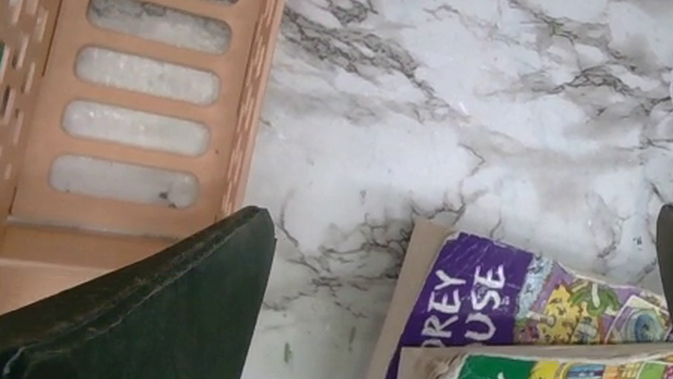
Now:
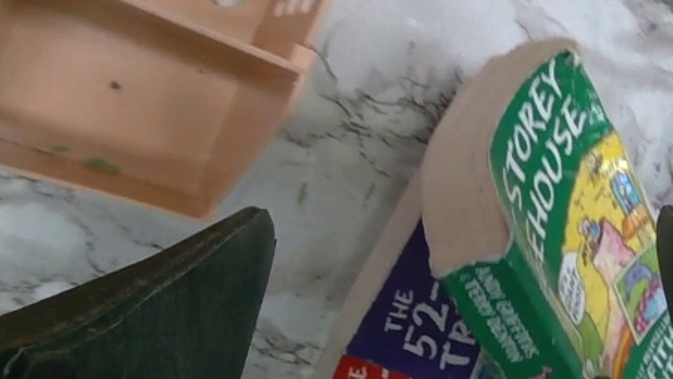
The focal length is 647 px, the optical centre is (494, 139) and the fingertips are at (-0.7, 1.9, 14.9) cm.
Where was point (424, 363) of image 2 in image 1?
out of view
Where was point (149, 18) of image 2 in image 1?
[107, 251]
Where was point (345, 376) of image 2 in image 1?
out of view
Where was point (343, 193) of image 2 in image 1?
[327, 343]
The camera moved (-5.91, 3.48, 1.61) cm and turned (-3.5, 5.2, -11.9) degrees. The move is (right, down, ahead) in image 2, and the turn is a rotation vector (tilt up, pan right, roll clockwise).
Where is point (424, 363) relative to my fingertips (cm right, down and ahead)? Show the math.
In image 1: out of view, so can't triangulate
Estimated depth: about 28.4 cm
Right of the camera = (x - centre x) * depth / focal length = (424 - 494) * 28.4 / 647 = -3.1 cm
Down from the camera = (y - centre y) * depth / focal length = (363 - 139) * 28.4 / 647 = 9.8 cm
Offset = (right, down, depth) - fingertips = (-3.1, 9.8, 28.4) - (-0.7, 1.9, 14.9) = (-2.4, 7.9, 13.5) cm
Between the fingers? no
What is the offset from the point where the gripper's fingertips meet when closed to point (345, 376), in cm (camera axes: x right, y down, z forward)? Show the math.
In image 1: out of view, so can't triangulate
Estimated depth: about 29.1 cm
Right of the camera = (x - centre x) * depth / focal length = (345 - 494) * 29.1 / 647 = -6.7 cm
Down from the camera = (y - centre y) * depth / focal length = (376 - 139) * 29.1 / 647 = 10.7 cm
Offset = (right, down, depth) - fingertips = (-6.7, 10.7, 29.1) - (-0.7, 1.9, 14.9) = (-6.0, 8.8, 14.2) cm
Between the fingers? no
